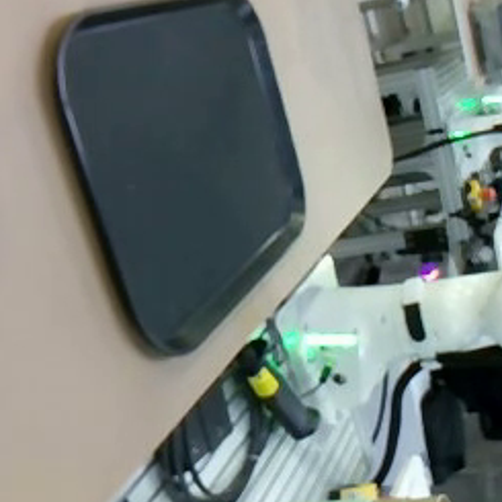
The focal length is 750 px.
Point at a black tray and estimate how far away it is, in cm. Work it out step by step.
Location: (169, 97)
Edges: (143, 4), (226, 315)
Size in the image = sqrt((226 - 143)^2 + (315 - 4)^2) = 322 px
Actual size ≈ 26.6 cm
Distance from the camera = focal length * actual size / size in the image = 750 * 26.6 / 322 = 62.0 cm
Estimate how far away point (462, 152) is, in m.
2.541
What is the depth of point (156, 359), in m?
0.543
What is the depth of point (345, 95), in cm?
100.8
